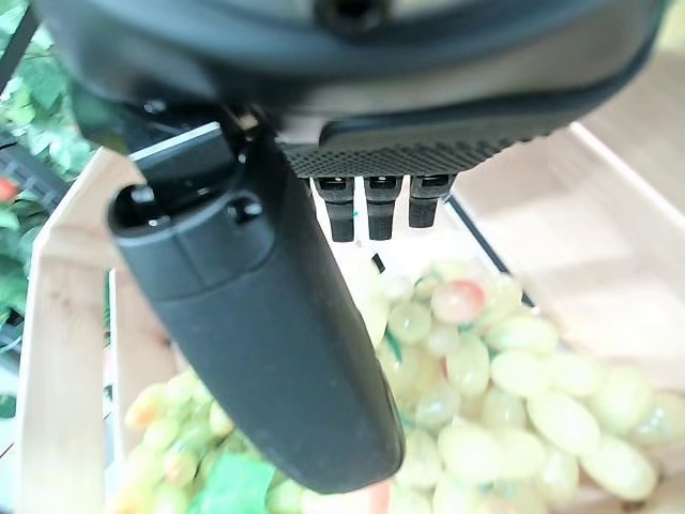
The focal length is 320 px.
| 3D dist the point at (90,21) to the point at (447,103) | 4.6 cm |
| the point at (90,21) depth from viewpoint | 3.7 cm |
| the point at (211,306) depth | 5.1 cm |
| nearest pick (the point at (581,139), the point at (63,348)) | The point at (581,139) |
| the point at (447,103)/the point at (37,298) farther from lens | The point at (37,298) |
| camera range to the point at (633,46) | 4.1 cm |
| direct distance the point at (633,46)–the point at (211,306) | 6.9 cm |
